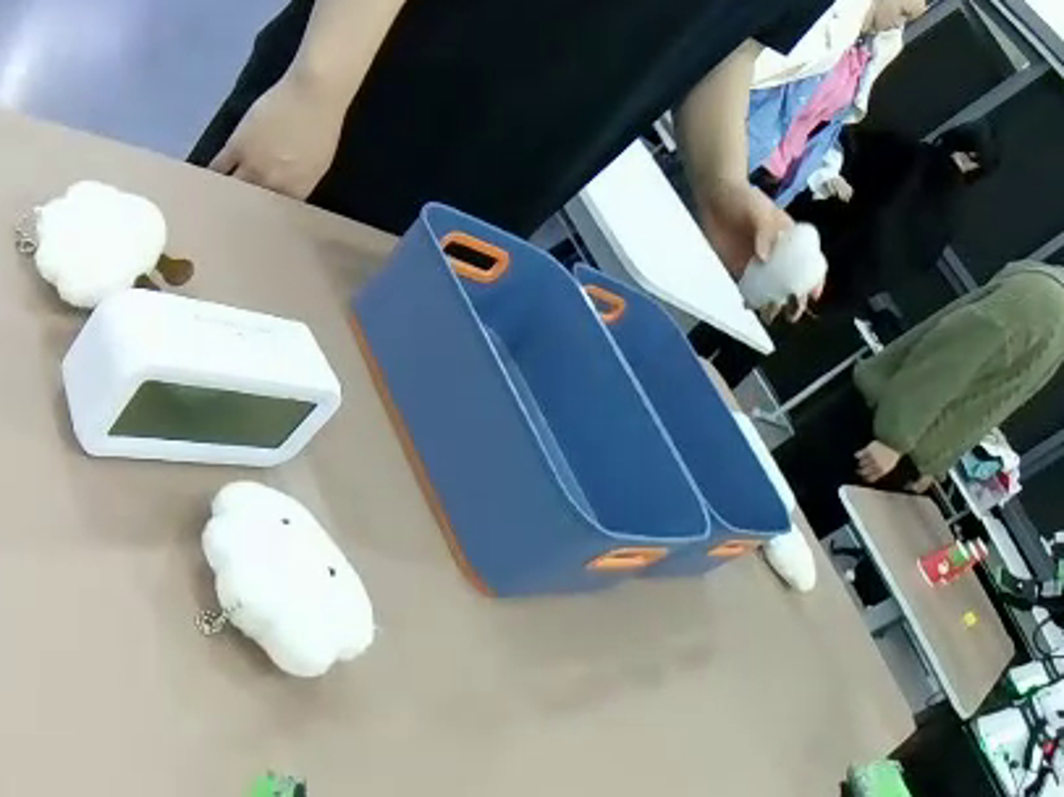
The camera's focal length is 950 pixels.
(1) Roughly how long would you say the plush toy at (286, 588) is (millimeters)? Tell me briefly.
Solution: Tip to tip, the plush toy at (286, 588) measures about 95 mm.
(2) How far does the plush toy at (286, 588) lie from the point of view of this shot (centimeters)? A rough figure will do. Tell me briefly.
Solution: Measured from the camera, the plush toy at (286, 588) is 41 cm away.
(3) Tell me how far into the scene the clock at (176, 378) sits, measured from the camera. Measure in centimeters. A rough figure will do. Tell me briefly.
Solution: The depth of the clock at (176, 378) is 39 cm.
